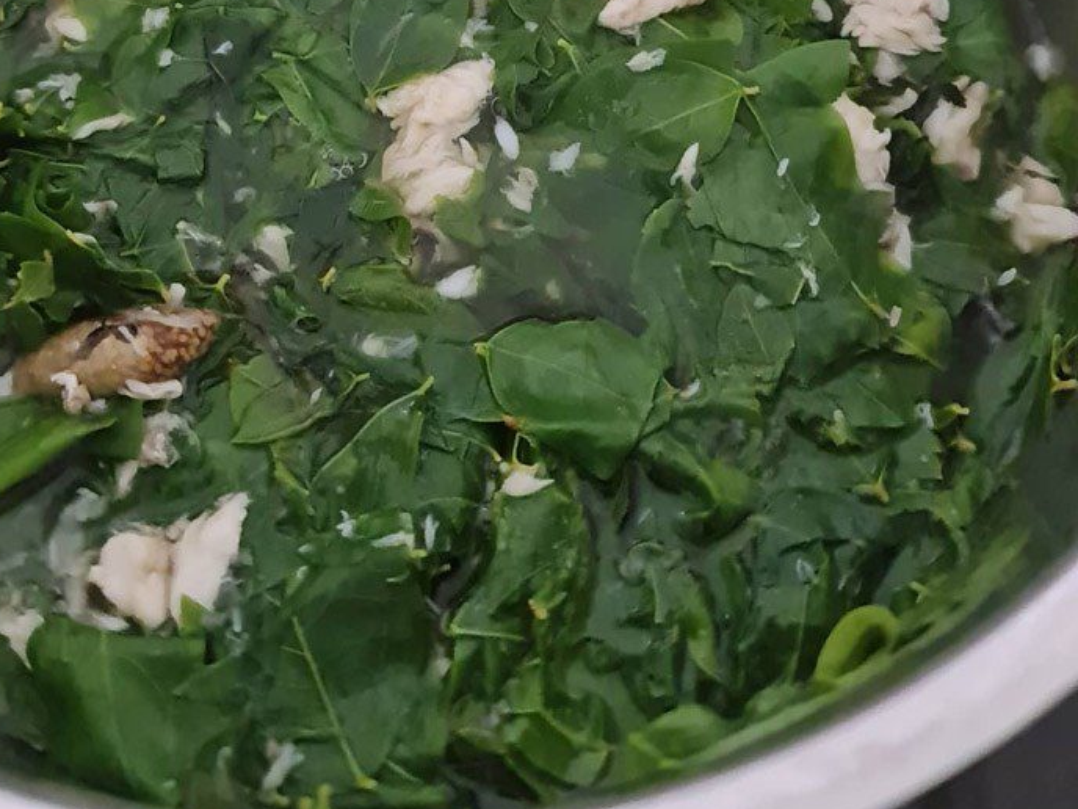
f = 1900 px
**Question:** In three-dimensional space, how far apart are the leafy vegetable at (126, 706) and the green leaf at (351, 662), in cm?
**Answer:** 2.9 centimeters

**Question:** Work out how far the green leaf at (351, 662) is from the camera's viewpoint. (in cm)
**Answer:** 24.2 centimeters

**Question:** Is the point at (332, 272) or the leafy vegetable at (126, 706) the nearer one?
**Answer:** The leafy vegetable at (126, 706)

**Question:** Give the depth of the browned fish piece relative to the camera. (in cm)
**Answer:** 26.2 centimeters

